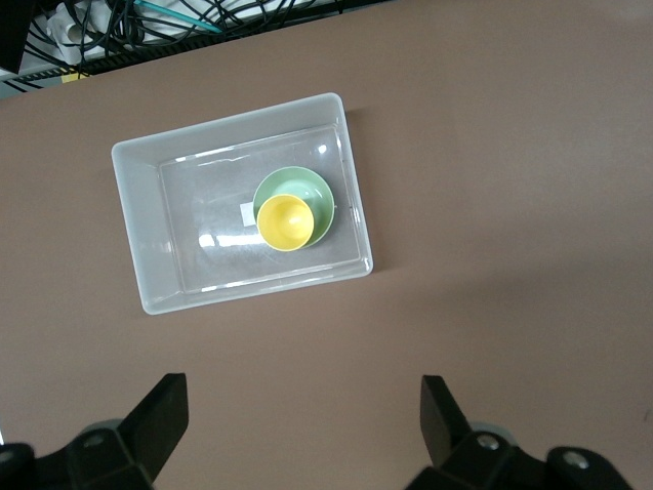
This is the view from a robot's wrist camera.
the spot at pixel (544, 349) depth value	23.2 inches
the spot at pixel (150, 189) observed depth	24.2 inches
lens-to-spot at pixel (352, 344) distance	24.3 inches
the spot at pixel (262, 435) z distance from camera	25.0 inches
